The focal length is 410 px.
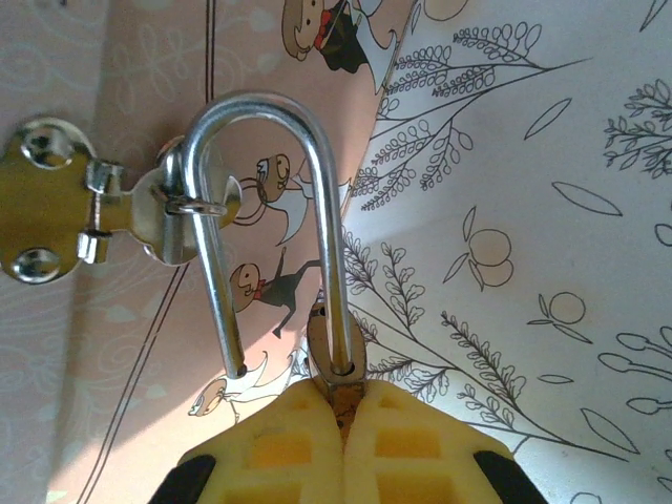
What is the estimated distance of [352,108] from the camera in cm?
10.9

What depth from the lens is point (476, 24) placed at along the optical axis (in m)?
0.09

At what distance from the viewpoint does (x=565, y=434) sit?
0.09m

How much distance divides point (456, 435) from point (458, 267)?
0.04 m

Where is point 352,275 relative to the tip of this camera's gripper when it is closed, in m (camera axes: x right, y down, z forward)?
(0.003, -0.029, 0.024)

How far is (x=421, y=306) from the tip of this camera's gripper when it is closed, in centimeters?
3.2

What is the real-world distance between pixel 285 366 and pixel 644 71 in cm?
11.6

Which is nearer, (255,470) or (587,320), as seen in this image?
(255,470)

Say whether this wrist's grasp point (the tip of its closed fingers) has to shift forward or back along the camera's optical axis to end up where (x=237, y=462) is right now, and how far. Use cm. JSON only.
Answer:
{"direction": "back", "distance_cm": 3.1}

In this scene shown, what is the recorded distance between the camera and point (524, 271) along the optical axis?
9.1 cm

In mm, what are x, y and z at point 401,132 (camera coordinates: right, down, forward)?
(16, -31, 106)

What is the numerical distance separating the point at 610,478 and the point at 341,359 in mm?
60

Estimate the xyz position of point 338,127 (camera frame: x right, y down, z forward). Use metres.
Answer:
(0.000, -0.033, 0.108)

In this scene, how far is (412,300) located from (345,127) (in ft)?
0.16

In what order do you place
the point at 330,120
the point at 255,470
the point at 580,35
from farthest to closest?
the point at 330,120
the point at 580,35
the point at 255,470

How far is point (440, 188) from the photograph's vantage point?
101 mm

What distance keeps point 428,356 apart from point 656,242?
5.5 centimetres

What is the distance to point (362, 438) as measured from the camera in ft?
0.22

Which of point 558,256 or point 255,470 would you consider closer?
point 255,470

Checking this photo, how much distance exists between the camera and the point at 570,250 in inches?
3.35

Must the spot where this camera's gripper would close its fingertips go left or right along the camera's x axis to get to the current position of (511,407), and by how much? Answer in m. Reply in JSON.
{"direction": "right", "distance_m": 0.039}

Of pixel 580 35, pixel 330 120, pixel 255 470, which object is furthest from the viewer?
pixel 330 120

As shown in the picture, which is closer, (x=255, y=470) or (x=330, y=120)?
(x=255, y=470)

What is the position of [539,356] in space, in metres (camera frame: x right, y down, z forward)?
(0.044, 0.023, 0.090)

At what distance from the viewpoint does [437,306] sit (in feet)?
0.34

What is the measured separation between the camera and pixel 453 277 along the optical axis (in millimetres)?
100

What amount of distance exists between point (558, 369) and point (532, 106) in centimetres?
5.7
